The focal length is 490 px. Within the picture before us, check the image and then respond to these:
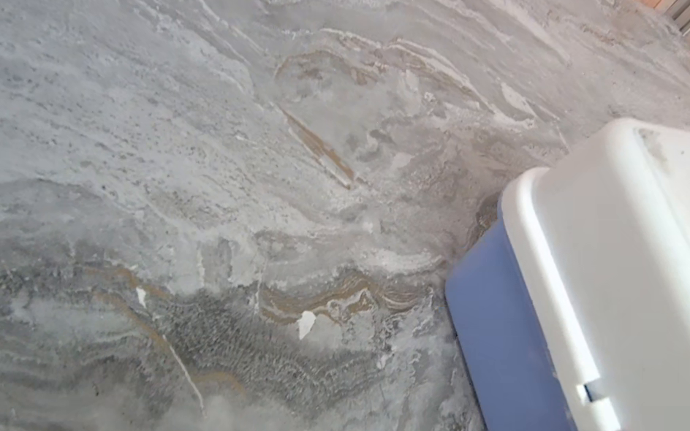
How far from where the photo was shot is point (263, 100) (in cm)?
28.4

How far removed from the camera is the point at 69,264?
0.210m

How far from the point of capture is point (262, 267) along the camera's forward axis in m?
0.234

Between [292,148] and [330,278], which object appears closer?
[330,278]

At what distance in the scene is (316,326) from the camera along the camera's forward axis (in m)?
0.227

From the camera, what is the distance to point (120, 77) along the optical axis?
0.261m

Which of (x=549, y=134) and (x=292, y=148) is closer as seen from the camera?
(x=292, y=148)

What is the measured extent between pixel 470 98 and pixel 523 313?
0.199 m

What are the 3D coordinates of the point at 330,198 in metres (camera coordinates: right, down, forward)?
(-0.005, -0.007, 0.268)

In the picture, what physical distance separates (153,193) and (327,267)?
77 mm

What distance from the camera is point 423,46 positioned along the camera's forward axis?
0.367 meters

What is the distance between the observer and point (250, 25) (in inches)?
12.20

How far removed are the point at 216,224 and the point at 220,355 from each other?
56 mm

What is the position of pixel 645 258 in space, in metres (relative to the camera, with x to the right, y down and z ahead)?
(0.102, 0.013, 0.149)

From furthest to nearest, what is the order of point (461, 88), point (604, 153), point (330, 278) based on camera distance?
point (461, 88) > point (330, 278) > point (604, 153)

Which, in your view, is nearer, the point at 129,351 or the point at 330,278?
the point at 129,351

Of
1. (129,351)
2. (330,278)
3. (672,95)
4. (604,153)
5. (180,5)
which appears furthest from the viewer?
(672,95)

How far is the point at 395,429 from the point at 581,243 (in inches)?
4.40

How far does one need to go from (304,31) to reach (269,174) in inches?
4.23

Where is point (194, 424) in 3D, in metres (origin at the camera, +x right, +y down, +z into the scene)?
(-0.053, 0.072, 0.192)

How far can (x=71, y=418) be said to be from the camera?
0.183m

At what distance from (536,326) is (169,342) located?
14.4 centimetres

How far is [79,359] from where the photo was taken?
194 mm
